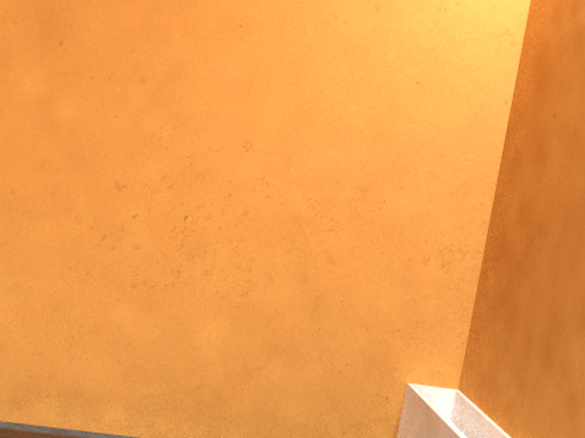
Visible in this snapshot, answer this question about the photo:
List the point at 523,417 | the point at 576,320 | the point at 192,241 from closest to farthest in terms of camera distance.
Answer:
the point at 576,320 < the point at 523,417 < the point at 192,241

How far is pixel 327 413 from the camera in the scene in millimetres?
5487

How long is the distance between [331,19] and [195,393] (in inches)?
69.8

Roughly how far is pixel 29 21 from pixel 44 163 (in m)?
0.61

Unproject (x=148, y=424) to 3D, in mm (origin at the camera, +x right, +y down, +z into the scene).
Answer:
(-640, 905, 5327)

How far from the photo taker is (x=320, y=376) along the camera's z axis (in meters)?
5.45

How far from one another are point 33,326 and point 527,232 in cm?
216

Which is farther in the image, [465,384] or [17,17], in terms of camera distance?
[465,384]

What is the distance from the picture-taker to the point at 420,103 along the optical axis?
534 centimetres

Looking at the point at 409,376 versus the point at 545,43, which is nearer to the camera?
the point at 545,43

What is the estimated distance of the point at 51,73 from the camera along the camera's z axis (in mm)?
4994

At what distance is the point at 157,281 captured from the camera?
5232 millimetres

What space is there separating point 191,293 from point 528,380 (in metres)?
1.48

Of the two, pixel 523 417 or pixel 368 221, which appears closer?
pixel 523 417

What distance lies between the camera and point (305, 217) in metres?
5.32

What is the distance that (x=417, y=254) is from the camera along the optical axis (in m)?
5.45

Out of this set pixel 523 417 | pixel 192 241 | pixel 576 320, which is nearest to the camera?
pixel 576 320

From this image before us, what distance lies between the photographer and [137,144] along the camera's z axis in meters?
5.11

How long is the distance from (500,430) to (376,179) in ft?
3.93

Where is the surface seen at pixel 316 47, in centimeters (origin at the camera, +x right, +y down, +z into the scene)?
(11, -76, 520)

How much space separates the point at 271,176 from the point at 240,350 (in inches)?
31.3

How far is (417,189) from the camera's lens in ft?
17.7

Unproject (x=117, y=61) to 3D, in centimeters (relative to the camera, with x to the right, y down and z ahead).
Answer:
(-75, -68, 504)
